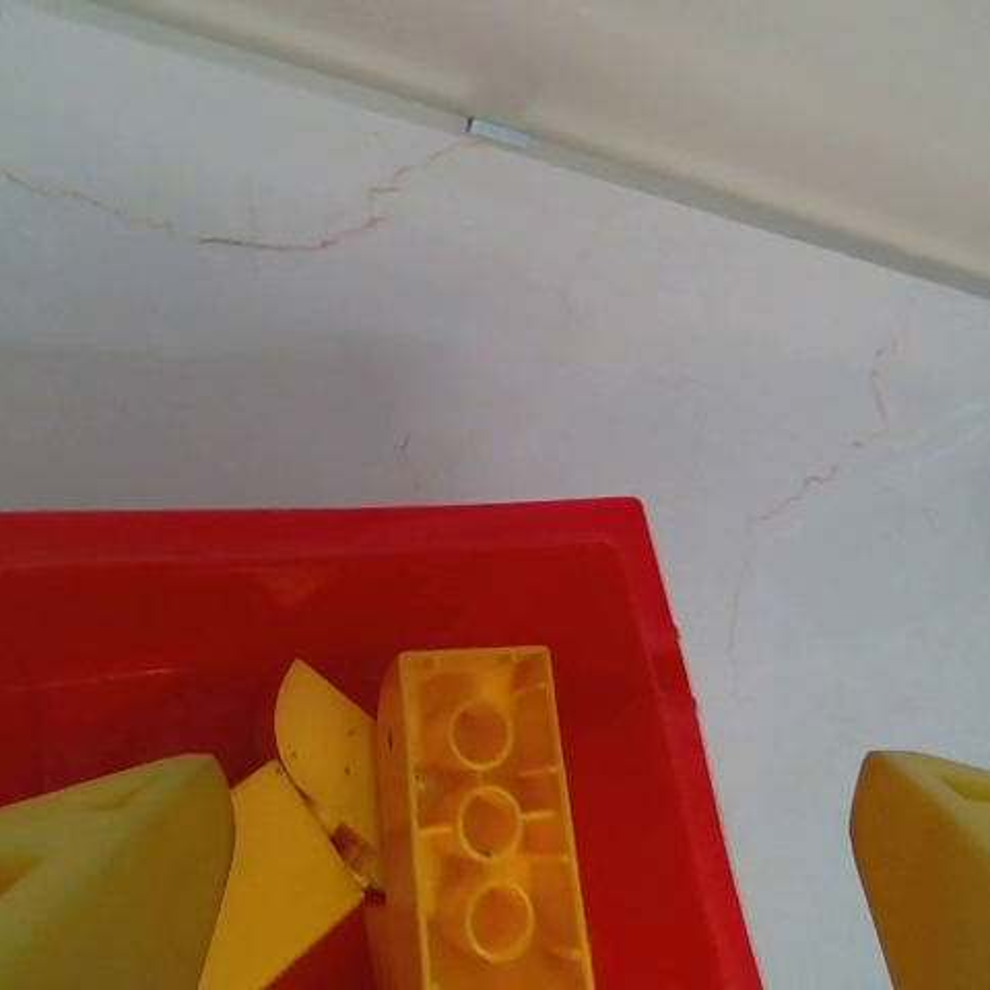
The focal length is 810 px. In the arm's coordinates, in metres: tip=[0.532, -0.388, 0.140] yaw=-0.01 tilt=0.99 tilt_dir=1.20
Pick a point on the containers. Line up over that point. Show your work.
Containers: pixel (300, 529)
Where the gripper would land: (347, 832)
Error right in the image ≈ -0.024 m
Error up in the image ≈ 0.043 m
Image right, in the arm's axes = (cos(yaw), sin(yaw)) = (cos(-0.01), sin(-0.01)) = (1.000, -0.010)
Image up, in the arm's axes = (-sin(yaw), cos(yaw)) = (0.010, 1.000)
Move = error right × image right + error up × image up = -0.024 × (1.000, -0.010) + 0.043 × (0.010, 1.000) = (-0.024, 0.043) m
Target = tip + move = (0.532, -0.388) + (-0.024, 0.043) = (0.508, -0.345) m
Length of the move = √((-0.024)² + 0.043²) = 0.049 m
Lined up already (within 0.02 m)? 0.049 ≥ 0.02, so no
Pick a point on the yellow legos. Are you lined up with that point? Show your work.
Yellow legos: pixel (487, 823)
Where the gripper would land: (347, 832)
Error right in the image ≈ 0.023 m
Error up in the image ≈ 0.001 m
Image right, in the arm's axes = (cos(yaw), sin(yaw)) = (cos(-0.01), sin(-0.01)) = (1.000, -0.010)
Image up, in the arm's axes = (-sin(yaw), cos(yaw)) = (0.010, 1.000)
Move = error right × image right + error up × image up = 0.023 × (1.000, -0.010) + 0.001 × (0.010, 1.000) = (0.023, 0.001) m
Target = tip + move = (0.532, -0.388) + (0.023, 0.001) = (0.555, -0.387) m
Length of the move = √(0.023² + 0.001²) = 0.023 m
Lined up (within 0.02 m)? 0.023 ≥ 0.02, so no
